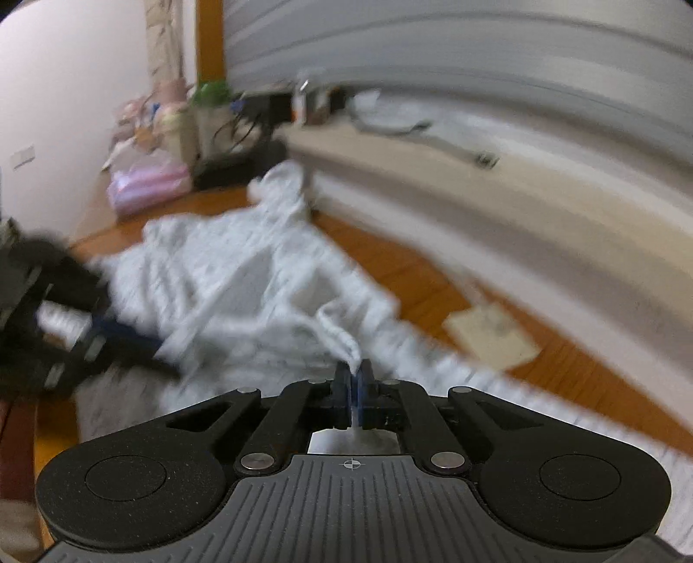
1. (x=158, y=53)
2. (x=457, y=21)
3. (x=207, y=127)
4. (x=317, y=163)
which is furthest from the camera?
(x=158, y=53)

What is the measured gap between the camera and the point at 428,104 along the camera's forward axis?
1.226 feet

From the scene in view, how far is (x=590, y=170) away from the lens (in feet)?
0.821

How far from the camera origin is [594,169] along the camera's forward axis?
246 millimetres

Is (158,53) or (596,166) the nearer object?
(596,166)

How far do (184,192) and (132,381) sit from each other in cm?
44.5

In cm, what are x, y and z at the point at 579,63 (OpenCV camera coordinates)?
(21.2, -21.0, 19.6)

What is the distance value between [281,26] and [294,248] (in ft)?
2.061

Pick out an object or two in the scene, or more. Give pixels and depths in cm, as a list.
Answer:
- pink pack (147, 182): 47.5 cm
- beige card (494, 334): 25.4 cm
- garment (225, 260): 33.0 cm

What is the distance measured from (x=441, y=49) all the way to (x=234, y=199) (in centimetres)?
39.5

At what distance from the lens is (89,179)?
1.215 m

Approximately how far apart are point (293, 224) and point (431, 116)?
20.8 centimetres

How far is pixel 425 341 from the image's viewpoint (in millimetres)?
250

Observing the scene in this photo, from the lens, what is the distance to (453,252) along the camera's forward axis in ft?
1.098

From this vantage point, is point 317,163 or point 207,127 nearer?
point 317,163

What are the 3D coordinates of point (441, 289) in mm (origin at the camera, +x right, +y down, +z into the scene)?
(83, 3, 305)

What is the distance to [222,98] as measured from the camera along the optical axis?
0.588 meters

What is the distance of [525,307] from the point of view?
0.278m
